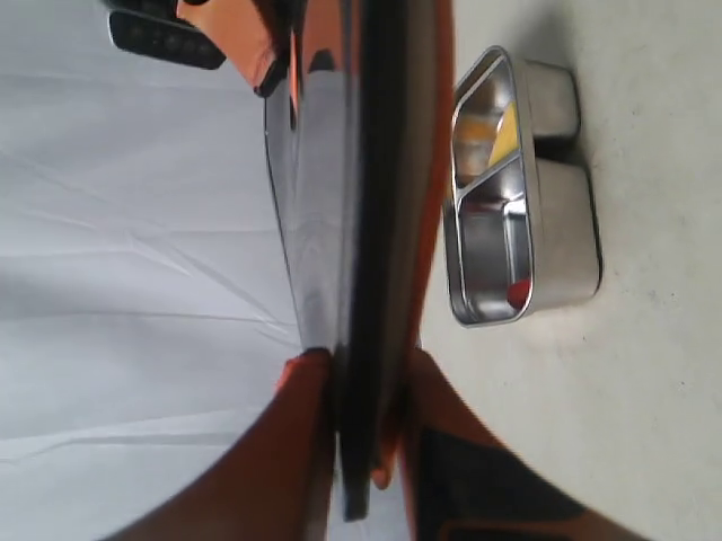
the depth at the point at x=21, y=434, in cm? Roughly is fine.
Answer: 68
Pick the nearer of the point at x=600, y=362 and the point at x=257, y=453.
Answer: point at x=257, y=453
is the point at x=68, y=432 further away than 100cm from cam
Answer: No.
